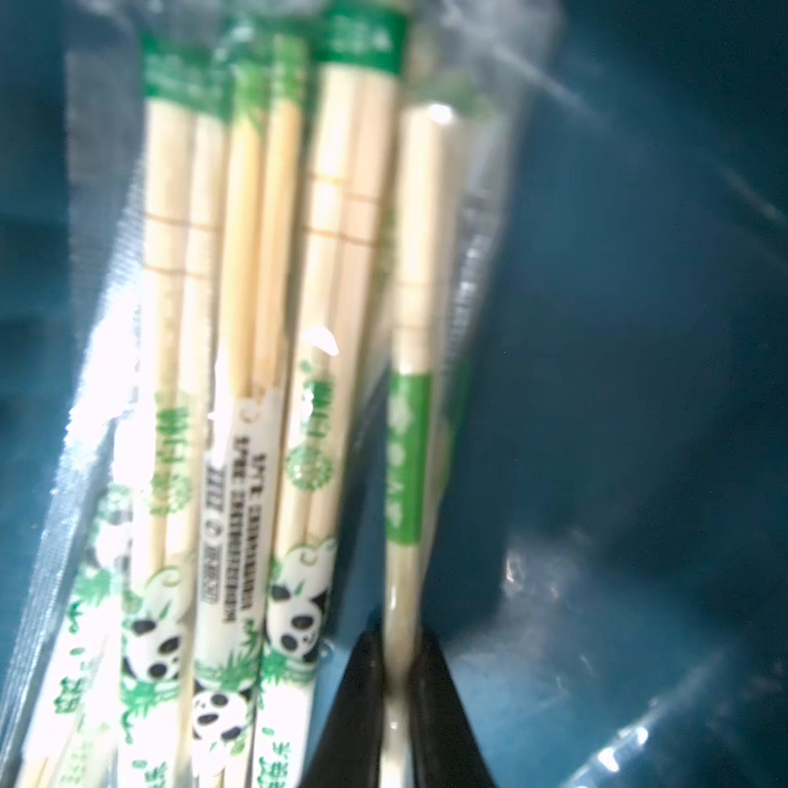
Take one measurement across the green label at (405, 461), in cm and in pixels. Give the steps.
Physical span ≈ 2.6 cm
Opposite edges: (401, 543), (411, 375)
Span in the image = √((411 − 401)² + (543 − 375)²) = 168 px
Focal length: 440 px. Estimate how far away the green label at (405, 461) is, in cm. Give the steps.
Distance from the camera = focal length × physical span / span in the image = 440 × 2.6 / 168 = 6.8 cm
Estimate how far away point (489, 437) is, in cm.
7.6
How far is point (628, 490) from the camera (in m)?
0.076
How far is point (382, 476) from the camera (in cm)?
7.3
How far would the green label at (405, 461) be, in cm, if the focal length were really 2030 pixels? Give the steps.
Distance from the camera = focal length × physical span / span in the image = 2030 × 2.6 / 168 = 31.4 cm
